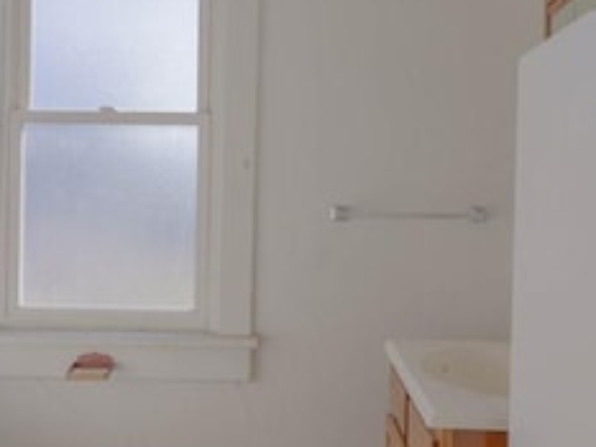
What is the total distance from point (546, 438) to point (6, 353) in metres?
1.83

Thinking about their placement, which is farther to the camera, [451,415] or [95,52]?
[95,52]

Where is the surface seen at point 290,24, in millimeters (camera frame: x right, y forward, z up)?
(-28, 2414, 643)

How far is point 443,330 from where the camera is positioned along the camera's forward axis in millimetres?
2447

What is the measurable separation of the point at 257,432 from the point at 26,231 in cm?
102

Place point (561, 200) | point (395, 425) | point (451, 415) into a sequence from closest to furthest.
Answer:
point (561, 200)
point (451, 415)
point (395, 425)

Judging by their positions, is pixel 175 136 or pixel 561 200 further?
pixel 175 136

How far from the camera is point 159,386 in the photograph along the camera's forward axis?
2461 millimetres

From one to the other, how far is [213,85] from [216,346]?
0.85 meters

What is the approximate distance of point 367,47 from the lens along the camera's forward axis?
2.42 metres

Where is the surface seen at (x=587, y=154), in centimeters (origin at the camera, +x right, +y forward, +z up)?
(39, 104, 9)

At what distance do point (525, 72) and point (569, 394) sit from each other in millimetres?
544

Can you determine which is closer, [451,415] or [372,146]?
[451,415]

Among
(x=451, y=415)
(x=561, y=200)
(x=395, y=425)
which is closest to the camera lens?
(x=561, y=200)

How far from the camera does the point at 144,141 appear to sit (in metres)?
2.50

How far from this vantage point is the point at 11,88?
97.1 inches

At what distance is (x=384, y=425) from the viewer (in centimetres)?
248

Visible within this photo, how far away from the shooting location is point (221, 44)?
244cm

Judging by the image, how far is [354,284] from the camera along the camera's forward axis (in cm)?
246

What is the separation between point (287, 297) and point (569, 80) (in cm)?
149

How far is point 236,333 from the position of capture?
2.45 metres

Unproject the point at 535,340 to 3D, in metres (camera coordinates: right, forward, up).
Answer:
(0.38, 1.24, -0.19)

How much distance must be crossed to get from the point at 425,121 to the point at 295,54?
1.54 feet
